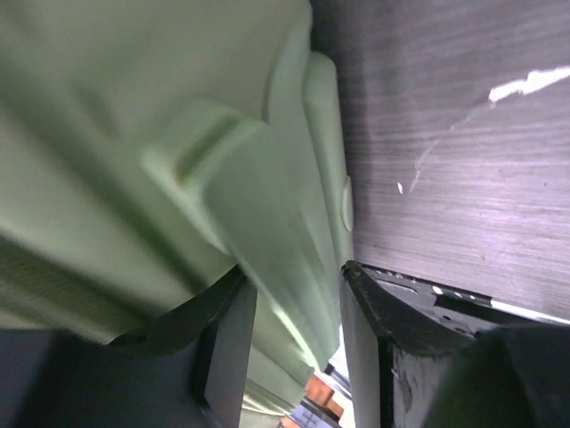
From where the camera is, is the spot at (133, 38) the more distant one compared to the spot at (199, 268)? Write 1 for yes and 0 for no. 0
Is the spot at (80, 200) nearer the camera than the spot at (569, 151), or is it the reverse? Of the spot at (80, 200) and the spot at (569, 151), the camera is closer to the spot at (80, 200).
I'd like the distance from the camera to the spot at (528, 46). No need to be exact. Relative to the camera, the spot at (528, 46) sits at a depth of 4 inches.
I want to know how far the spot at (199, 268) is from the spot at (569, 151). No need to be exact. From the spot at (199, 268) to the spot at (569, 151) it is 5 inches.
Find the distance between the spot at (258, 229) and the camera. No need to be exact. The spot at (258, 229) is at a depth of 4 inches.
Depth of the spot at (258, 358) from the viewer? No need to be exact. From the lens, the spot at (258, 358) is about 8 inches away.
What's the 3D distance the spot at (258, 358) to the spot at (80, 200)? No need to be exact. The actual distance between the spot at (258, 358) and the spot at (80, 200) is close to 6 inches.
